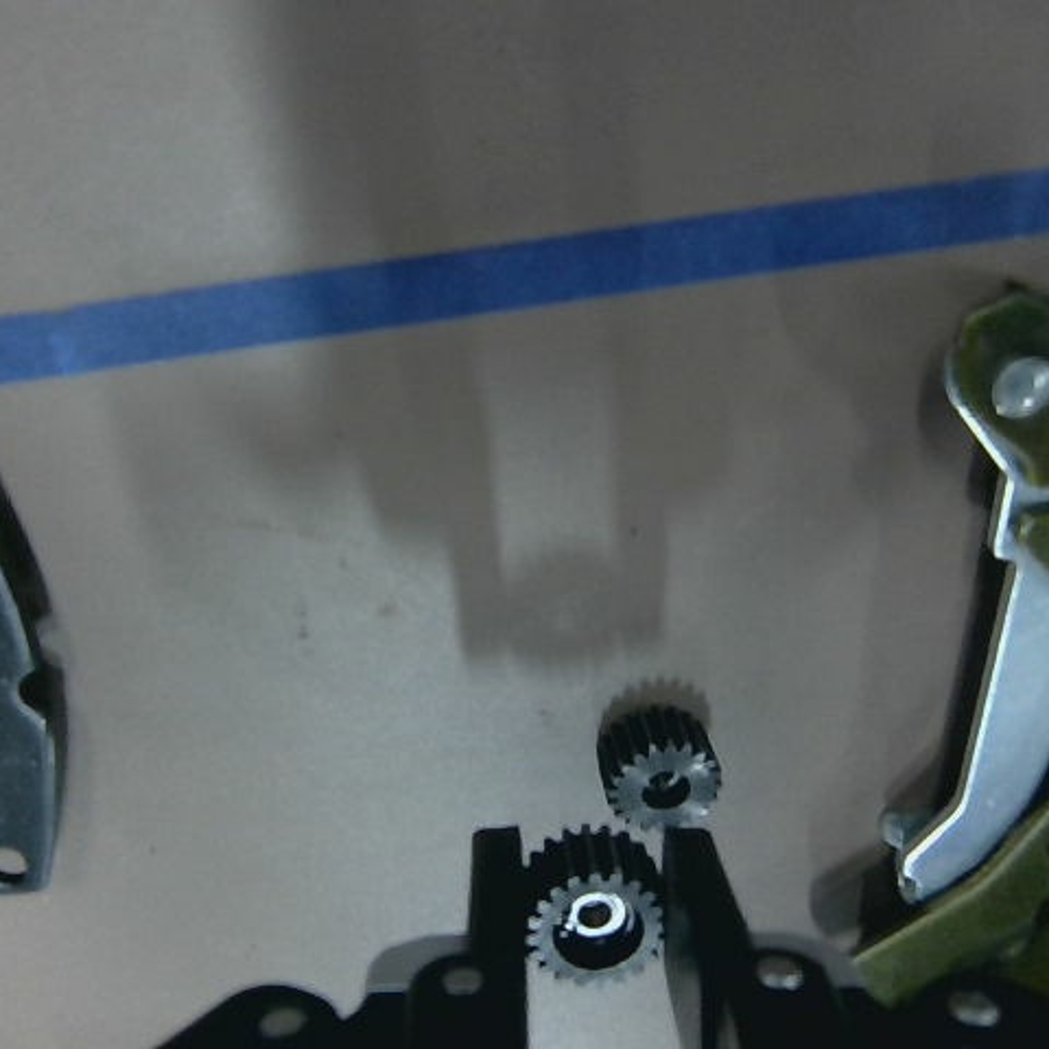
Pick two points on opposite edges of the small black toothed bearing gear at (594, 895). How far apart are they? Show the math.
Physical span: about 2.3 cm
Edges: (594, 829), (594, 980)
Apparent span = 980 - 829 = 151 px
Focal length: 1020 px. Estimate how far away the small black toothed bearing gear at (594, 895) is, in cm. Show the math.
Distance = focal length * physical span / apparent span = 1020 * 2.3 / 151 = 15.5 cm
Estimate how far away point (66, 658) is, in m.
0.175
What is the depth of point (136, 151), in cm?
13.4
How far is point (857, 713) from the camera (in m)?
0.202
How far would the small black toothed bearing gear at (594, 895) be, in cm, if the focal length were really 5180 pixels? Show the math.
Distance = focal length * physical span / apparent span = 5180 * 2.3 / 151 = 78.9 cm
